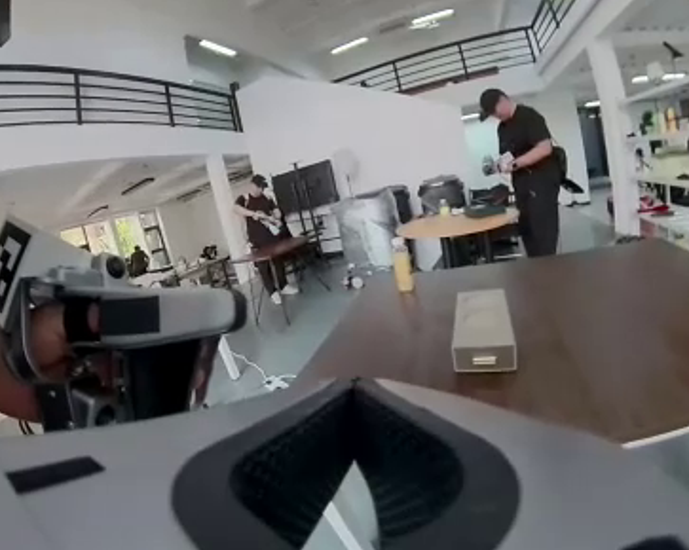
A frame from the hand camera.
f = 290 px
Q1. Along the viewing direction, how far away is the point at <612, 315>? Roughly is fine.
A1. 51 centimetres

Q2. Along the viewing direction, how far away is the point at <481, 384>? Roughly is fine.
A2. 49 centimetres

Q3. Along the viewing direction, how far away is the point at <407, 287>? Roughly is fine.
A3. 99 centimetres

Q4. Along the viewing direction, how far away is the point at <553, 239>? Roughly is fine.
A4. 197 centimetres

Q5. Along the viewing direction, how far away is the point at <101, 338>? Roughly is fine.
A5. 13 centimetres

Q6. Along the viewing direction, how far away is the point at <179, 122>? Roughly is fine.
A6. 412 centimetres

